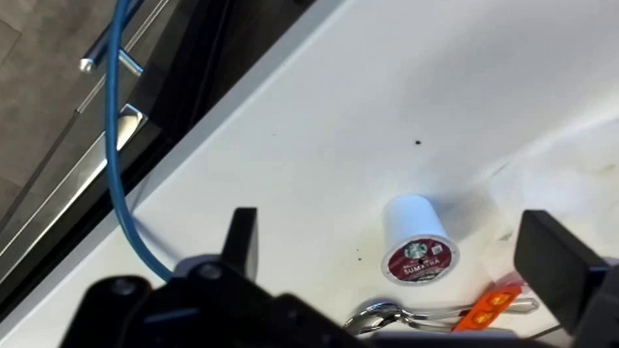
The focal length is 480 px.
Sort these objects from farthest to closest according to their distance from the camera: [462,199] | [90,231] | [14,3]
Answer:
[14,3] > [90,231] > [462,199]

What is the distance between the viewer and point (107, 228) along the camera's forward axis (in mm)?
361

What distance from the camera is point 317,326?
0.292 ft

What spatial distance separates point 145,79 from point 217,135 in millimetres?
123

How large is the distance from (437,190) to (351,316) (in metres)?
0.153

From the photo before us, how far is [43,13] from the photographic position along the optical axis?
113.8cm

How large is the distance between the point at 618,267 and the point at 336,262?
27.0cm

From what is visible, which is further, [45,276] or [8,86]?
[8,86]

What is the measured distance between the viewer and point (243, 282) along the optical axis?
111 millimetres

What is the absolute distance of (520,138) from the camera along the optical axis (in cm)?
31.2

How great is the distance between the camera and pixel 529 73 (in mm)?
284

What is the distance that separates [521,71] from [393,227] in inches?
4.76

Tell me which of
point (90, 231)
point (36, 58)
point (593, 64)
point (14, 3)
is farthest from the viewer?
point (36, 58)

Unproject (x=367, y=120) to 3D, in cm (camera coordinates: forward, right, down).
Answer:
(30.0, 3.6, -3.3)

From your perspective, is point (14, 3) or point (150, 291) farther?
point (14, 3)

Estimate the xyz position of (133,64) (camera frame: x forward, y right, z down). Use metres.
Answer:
(0.393, -0.145, -0.090)

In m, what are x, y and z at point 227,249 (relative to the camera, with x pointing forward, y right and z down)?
(0.128, -0.022, 0.020)

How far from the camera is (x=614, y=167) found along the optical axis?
12.55 inches

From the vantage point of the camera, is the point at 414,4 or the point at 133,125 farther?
the point at 133,125

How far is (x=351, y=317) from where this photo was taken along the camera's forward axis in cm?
42.0

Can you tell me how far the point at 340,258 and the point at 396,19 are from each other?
190mm

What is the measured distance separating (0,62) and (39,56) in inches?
4.02

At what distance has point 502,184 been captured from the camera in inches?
13.02
